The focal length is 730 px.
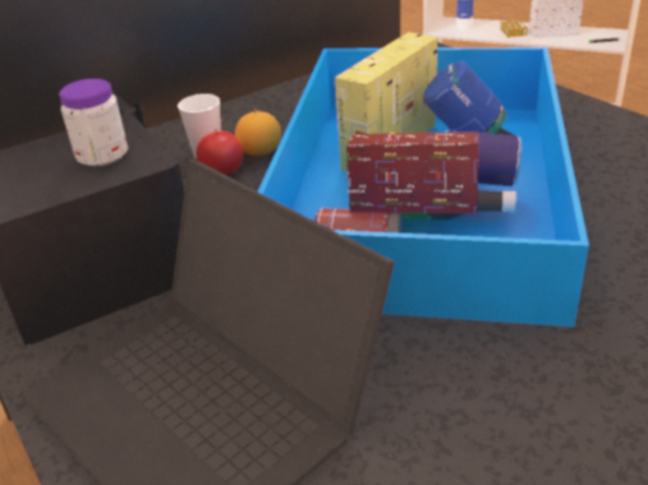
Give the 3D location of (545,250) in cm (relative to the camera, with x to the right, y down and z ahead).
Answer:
(24.8, 0.9, 82.7)

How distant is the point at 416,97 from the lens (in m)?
1.235

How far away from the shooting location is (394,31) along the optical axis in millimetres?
1780

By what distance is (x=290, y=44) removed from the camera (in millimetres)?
1620

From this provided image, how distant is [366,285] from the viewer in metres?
0.708

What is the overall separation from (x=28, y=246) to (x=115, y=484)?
304 mm

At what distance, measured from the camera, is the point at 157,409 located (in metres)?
0.796

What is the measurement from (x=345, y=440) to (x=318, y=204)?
1.524 feet

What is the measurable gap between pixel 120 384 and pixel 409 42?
2.415 ft

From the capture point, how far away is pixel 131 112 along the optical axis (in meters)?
1.046

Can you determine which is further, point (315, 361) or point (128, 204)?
point (128, 204)

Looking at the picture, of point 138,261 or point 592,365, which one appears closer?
point 592,365

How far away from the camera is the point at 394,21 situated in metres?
1.766

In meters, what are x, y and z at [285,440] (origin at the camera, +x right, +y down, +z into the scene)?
(-0.040, 0.205, 0.752)

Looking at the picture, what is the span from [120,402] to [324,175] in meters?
0.545

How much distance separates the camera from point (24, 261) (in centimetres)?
85.4
